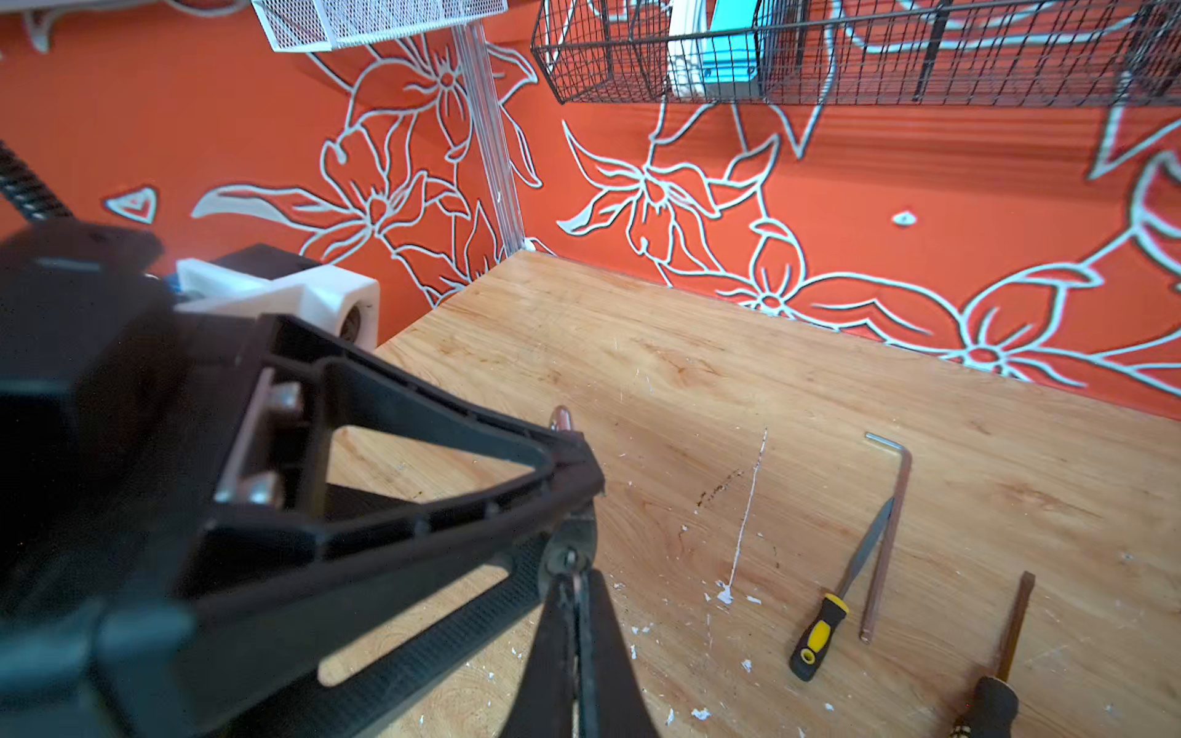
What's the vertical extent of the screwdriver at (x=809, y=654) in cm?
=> 1.6
